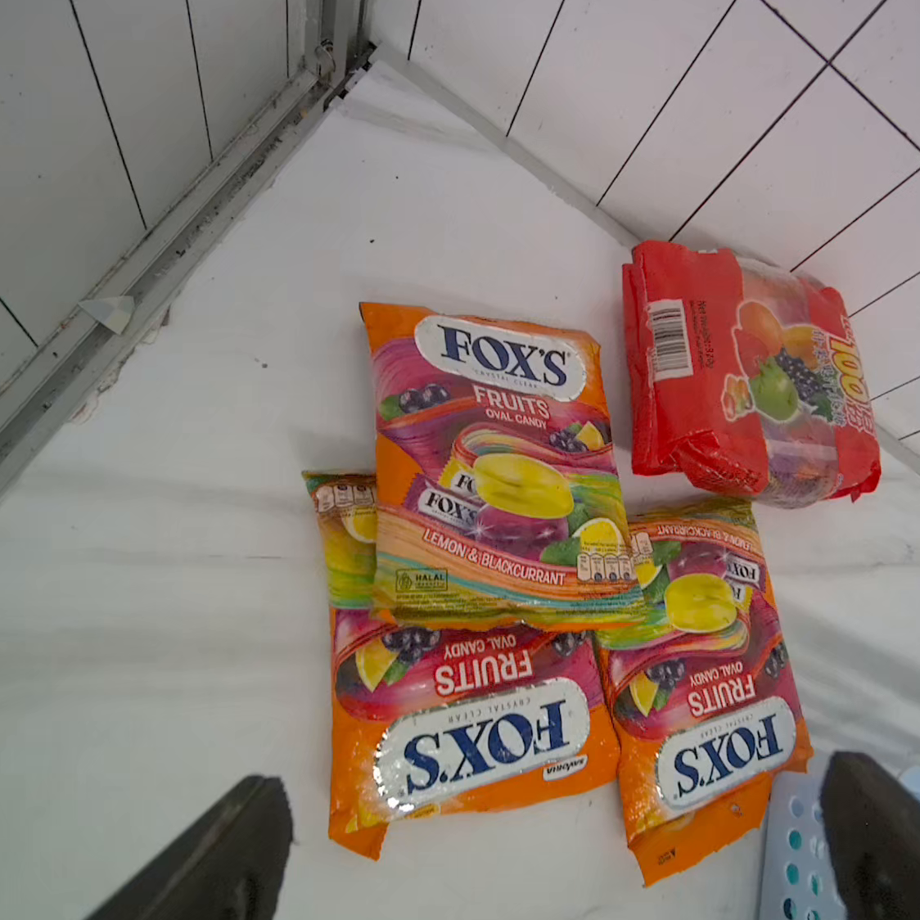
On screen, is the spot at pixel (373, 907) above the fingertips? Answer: No.
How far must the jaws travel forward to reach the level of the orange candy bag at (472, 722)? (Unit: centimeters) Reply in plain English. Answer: Looking down the gripper's axis, the fingertips are behind the orange candy bag at (472, 722) by 10.4 cm.
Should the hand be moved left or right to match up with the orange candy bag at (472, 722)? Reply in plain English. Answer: For alignment with the orange candy bag at (472, 722), the direction of travel is left.
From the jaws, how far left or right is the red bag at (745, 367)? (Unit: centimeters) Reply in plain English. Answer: In the left-right direction, the red bag at (745, 367) is displaced from the claw by 13.0 cm right.
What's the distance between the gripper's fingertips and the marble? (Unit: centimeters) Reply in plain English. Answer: From the end effector fingertips to the marble it is 20.4 cm.
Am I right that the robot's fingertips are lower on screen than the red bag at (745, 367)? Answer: Yes.
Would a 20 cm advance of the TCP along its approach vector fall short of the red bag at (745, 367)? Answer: yes
